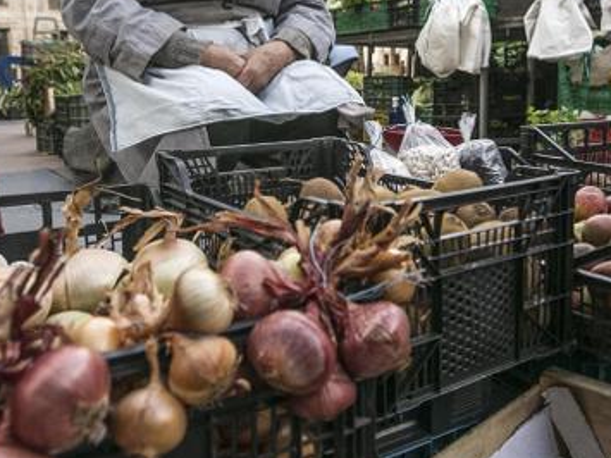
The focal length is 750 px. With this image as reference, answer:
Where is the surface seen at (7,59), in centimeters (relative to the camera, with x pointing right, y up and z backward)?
(-675, 392, -1766)

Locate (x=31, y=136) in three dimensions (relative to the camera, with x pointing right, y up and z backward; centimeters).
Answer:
(-384, 134, -1101)

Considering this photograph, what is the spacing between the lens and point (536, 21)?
6.57 m

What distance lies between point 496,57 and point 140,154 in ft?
18.9

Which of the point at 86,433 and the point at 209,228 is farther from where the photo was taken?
the point at 209,228

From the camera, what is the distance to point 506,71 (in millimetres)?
7760

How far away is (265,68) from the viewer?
2759 millimetres

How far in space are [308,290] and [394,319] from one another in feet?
0.44

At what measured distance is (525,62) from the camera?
305 inches

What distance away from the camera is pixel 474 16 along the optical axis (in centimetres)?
702

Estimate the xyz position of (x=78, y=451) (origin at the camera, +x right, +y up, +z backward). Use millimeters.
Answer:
(-268, -264, -961)

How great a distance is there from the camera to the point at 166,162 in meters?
2.06

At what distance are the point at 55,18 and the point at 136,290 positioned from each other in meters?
37.6

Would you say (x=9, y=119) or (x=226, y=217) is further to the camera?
(x=9, y=119)

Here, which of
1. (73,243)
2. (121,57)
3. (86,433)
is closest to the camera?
(86,433)

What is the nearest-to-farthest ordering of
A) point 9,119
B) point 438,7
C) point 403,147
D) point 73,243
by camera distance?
1. point 73,243
2. point 403,147
3. point 438,7
4. point 9,119

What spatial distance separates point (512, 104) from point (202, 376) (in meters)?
7.56

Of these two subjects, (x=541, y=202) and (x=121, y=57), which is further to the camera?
(x=121, y=57)

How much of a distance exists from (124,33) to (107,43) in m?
0.08

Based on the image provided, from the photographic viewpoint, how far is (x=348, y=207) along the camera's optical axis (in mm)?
1287

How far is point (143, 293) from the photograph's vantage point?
1096 millimetres

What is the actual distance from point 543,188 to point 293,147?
102cm

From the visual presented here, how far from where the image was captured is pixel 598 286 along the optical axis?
1614mm
